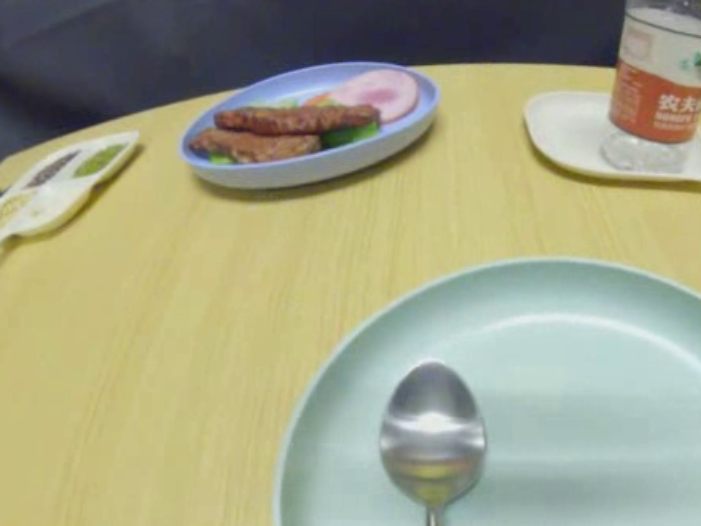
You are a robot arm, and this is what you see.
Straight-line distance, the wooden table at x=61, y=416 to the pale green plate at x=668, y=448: 29.4 centimeters.
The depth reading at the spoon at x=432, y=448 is 17.1 centimeters.
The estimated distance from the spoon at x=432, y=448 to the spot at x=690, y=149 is 29.3 centimeters.
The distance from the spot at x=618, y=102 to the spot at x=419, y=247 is 17.6 centimeters.
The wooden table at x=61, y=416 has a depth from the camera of 23.6 centimeters.
